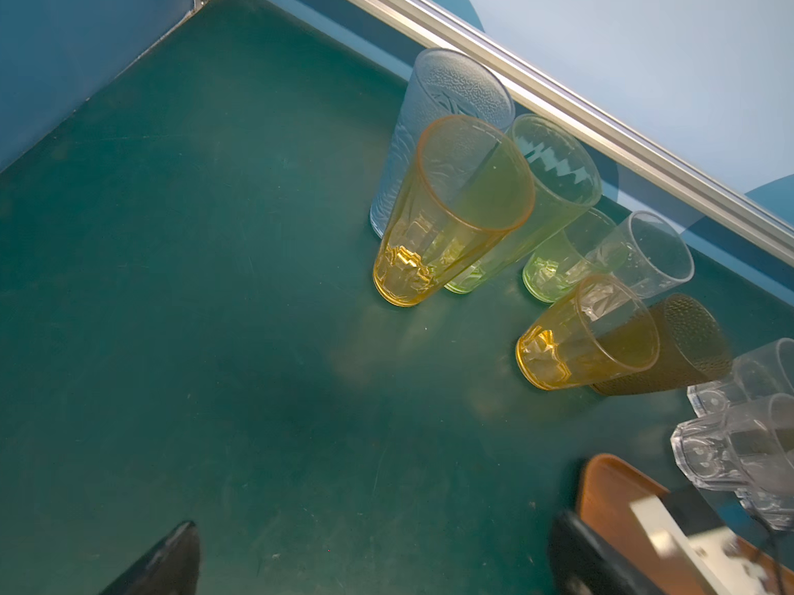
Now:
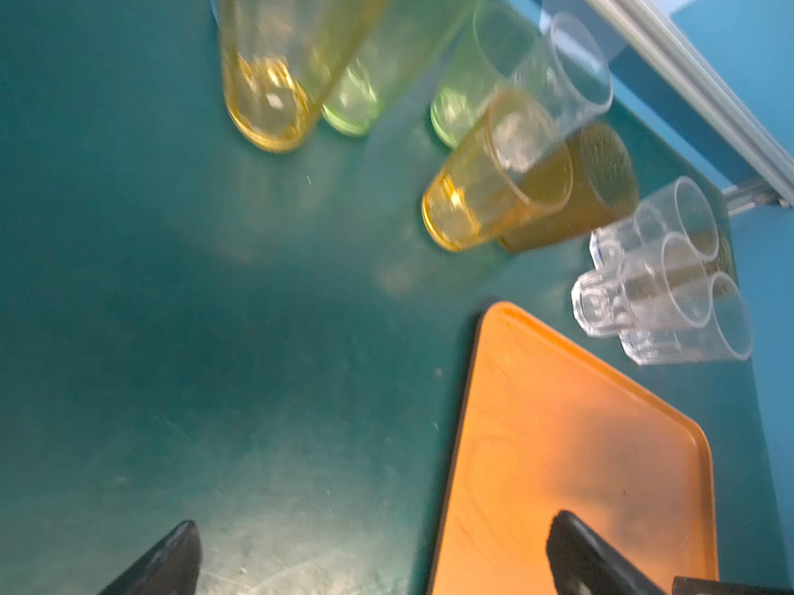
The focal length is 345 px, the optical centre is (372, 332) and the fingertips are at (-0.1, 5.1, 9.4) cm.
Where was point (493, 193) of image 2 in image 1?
[584, 353]
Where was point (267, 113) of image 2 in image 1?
[404, 282]
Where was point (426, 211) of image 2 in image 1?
[519, 355]
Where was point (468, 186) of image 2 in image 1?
[560, 344]
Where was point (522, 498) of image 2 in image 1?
out of view
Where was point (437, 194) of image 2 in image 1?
[531, 344]
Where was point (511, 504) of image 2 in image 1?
out of view
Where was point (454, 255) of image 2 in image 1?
[545, 393]
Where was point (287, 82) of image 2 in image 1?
[425, 270]
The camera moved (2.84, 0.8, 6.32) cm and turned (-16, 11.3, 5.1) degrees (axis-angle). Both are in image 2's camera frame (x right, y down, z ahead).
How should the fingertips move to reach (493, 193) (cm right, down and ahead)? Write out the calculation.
Match in image 1: (584, 353)
Lens distortion: small, but non-square pixels can throw off triangulation
Estimated depth ≈ 23.3 cm
Right of the camera ≈ 8.2 cm
Down from the camera ≈ -8.8 cm
From the fingertips = (right, down, depth) − fingertips = (8.2, -8.8, 23.3) − (-0.1, 5.1, 9.4) = (8.3, -13.9, 13.9) cm
Between the fingers? no
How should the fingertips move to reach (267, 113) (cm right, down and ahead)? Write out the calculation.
Match in image 1: (404, 282)
Lens distortion: small, but non-square pixels can throw off triangulation
Estimated depth ≈ 21.2 cm
Right of the camera ≈ -6.5 cm
Down from the camera ≈ -12.6 cm
From the fingertips = (right, down, depth) − fingertips = (-6.5, -12.6, 21.2) − (-0.1, 5.1, 9.4) = (-6.4, -17.7, 11.8) cm
Between the fingers? no
